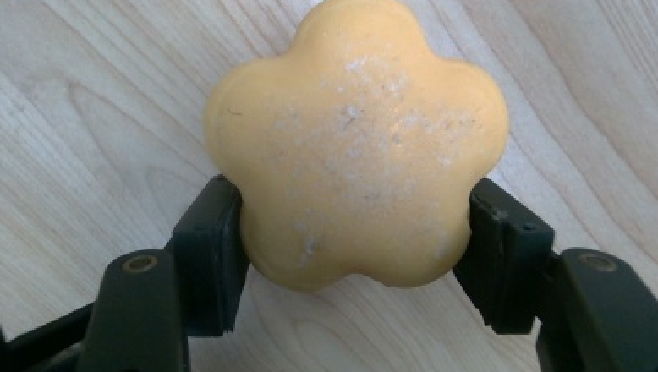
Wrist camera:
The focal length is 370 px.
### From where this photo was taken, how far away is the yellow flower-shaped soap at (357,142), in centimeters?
Around 7.1 centimeters.

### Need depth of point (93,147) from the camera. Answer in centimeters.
Roughly 10.6 centimeters from the viewpoint.

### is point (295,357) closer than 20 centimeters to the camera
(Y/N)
Y.

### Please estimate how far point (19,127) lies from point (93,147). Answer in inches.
The distance is about 0.8 inches.

